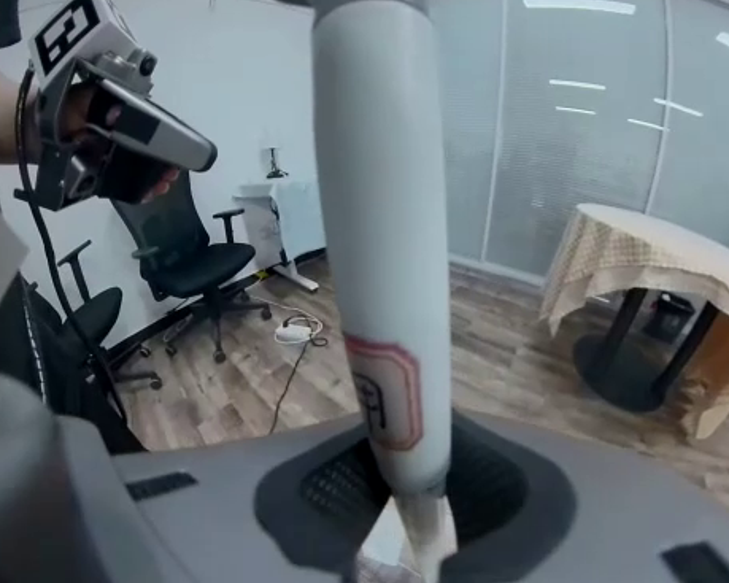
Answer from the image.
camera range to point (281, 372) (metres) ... 1.132
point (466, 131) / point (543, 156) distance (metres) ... 0.606
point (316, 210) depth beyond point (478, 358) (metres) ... 0.425
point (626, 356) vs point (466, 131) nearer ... point (626, 356)
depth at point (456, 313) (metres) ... 1.386
